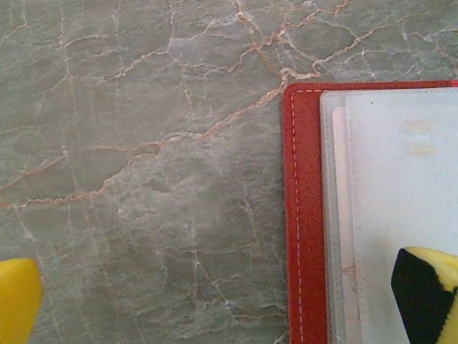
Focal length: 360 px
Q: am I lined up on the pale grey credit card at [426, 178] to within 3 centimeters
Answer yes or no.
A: No.
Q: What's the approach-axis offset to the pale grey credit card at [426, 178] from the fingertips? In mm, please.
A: 37 millimeters.
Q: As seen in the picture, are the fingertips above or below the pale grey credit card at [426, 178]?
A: Below.
